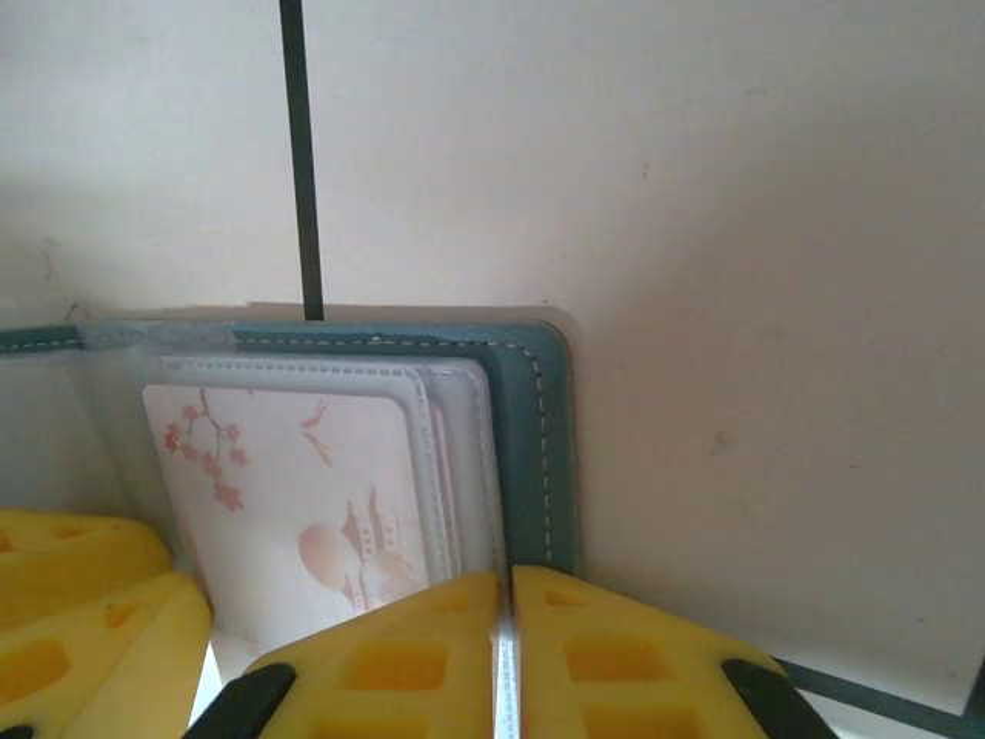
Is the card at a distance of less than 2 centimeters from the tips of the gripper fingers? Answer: no
